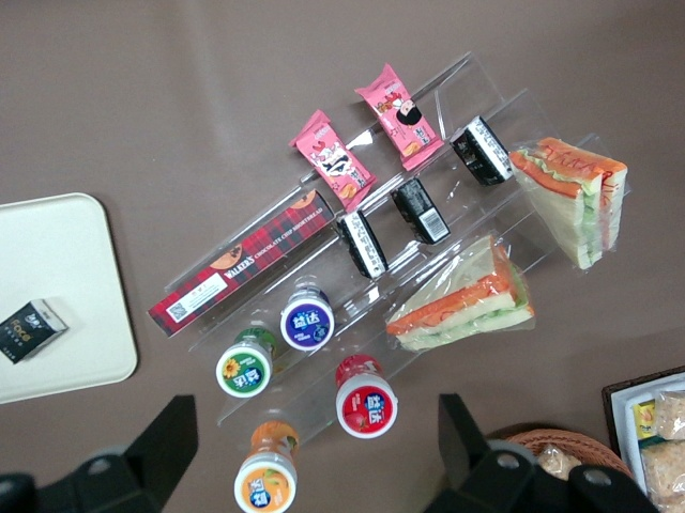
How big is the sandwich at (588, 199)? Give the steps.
Real size ≈ 12.5 cm
Endpoints: (548, 138), (615, 239)
Apparent size = √((615 - 548)² + (239 - 138)²) = 121 px
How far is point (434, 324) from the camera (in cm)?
39.7
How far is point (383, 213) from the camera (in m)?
0.570
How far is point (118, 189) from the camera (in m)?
0.556
